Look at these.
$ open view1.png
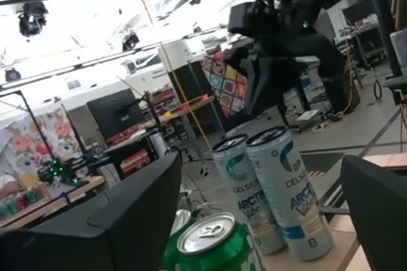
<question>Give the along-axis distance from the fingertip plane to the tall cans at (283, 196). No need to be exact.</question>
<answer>18 centimeters.</answer>
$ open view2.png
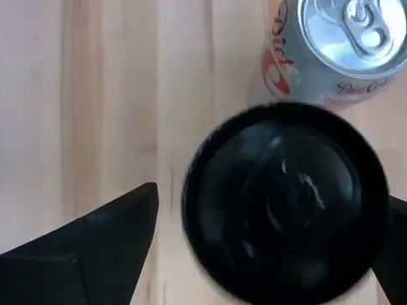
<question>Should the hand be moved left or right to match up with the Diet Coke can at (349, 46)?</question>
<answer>Right.</answer>
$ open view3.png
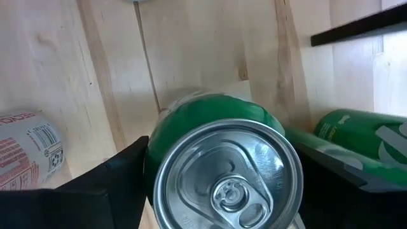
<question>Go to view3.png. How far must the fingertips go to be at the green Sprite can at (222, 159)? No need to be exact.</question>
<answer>4 centimeters.</answer>
